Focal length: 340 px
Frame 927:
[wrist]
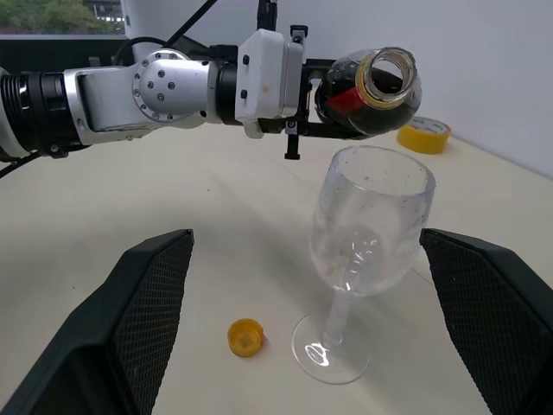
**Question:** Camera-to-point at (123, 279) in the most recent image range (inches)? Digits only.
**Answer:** 2.7

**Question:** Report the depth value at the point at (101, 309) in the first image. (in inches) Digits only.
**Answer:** 2.4

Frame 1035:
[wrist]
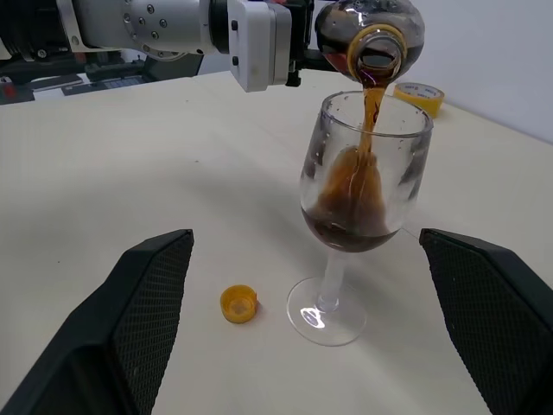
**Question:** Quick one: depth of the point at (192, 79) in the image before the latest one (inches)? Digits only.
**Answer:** 10.2

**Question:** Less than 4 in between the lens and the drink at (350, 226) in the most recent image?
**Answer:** No

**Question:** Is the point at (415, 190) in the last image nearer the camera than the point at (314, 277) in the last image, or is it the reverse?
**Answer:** point at (415, 190) in the last image

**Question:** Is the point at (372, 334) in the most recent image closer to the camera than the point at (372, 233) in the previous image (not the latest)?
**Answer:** No

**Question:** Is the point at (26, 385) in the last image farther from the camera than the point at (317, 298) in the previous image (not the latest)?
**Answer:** No

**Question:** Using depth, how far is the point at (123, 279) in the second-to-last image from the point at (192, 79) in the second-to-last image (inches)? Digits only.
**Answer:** 8.8

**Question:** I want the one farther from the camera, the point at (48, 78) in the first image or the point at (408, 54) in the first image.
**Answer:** point at (48, 78) in the first image

